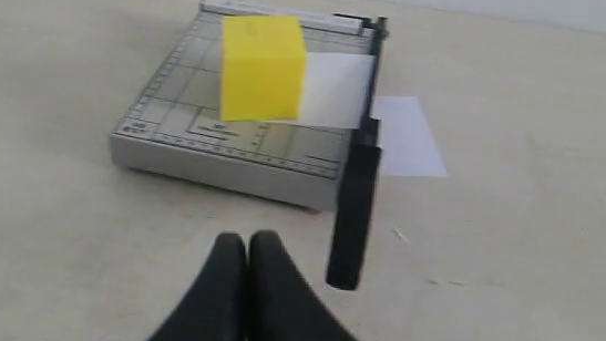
What's farther from the viewpoint: the white paper at (410, 151) or the yellow cube? Use a full sentence. -> Of the two, the white paper at (410, 151) and the yellow cube, the farther is the white paper.
How much is the width of the yellow cube? Use a full sentence. -> The real width of the yellow cube is roughly 0.061 meters.
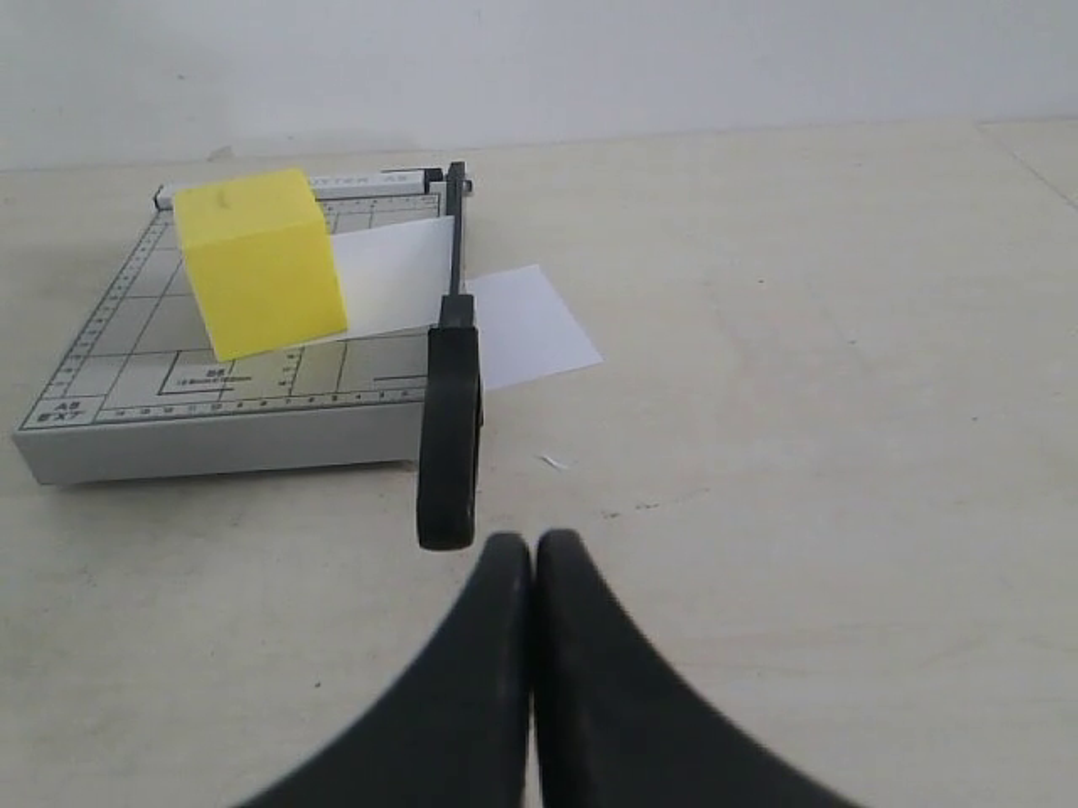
What's farther from the viewpoint: the paper at (533, 337) or the yellow cube? Use a full sentence. -> Of the two, the paper at (533, 337) and the yellow cube, the farther is the paper.
